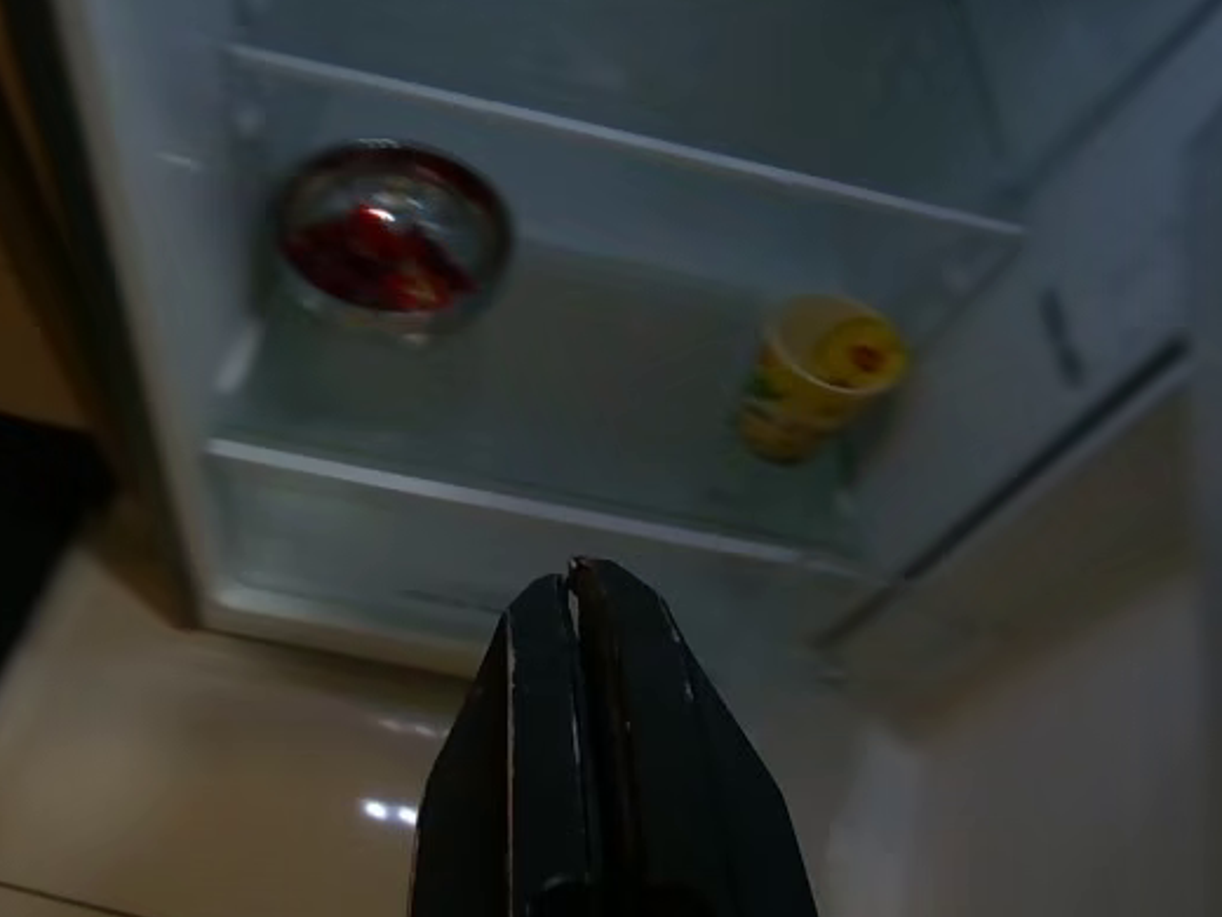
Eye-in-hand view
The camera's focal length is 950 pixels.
[INFO] the yellow Maggi Hot Cup breadth: 3 in
[INFO] the yellow Maggi Hot Cup length: 4 in
[INFO] depth at the yellow Maggi Hot Cup: 24 in
